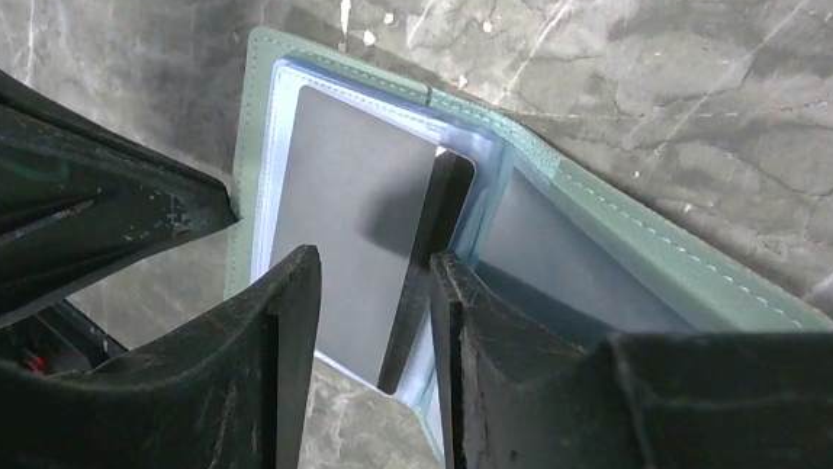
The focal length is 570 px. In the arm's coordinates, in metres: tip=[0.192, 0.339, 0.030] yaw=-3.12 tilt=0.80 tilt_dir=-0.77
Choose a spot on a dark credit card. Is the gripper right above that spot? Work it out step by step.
Dark credit card: pixel (350, 230)
Spot straight below the gripper: (400, 245)
Offset right in the image ~ -0.017 m
Offset up in the image ~ 0.000 m
Image right, in the arm's axes = (cos(yaw), sin(yaw)) = (cos(-3.12), sin(-3.12)) = (-1.000, -0.022)
Image up, in the arm's axes = (-sin(yaw), cos(yaw)) = (0.022, -1.000)
Move = offset right * image right + offset up * image up = -0.017 * (-1.000, -0.022) + 0.000 * (0.022, -1.000) = (0.017, 0.000) m
New position = tip + move = (0.192, 0.339) + (0.017, 0.000) = (0.209, 0.339) m
Length of the move = sqrt(0.017**2 + 0.000**2) = 0.017 m
Lined up (within 0.02 m)? 0.017 < 0.02, so yes
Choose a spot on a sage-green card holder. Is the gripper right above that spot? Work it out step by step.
Sage-green card holder: pixel (706, 267)
Spot straight below the gripper: (400, 245)
Offset right in the image ~ 0.072 m
Offset up in the image ~ 0.010 m (measured in the arm's xy plane; from this camera angle, the point appears below the landing spot)
Image right, in the arm's axes = (cos(yaw), sin(yaw)) = (cos(-3.12), sin(-3.12)) = (-1.000, -0.022)
Image up, in the arm's axes = (-sin(yaw), cos(yaw)) = (0.022, -1.000)
Move = offset right * image right + offset up * image up = 0.072 * (-1.000, -0.022) + 0.010 * (0.022, -1.000) = (-0.072, -0.012) m
New position = tip + move = (0.192, 0.339) + (-0.072, -0.012) = (0.120, 0.327) m
Length of the move = sqrt((-0.072)**2 + (-0.012)**2) = 0.073 m
Lined up (within 0.02 m)? 0.073 >= 0.02, so no
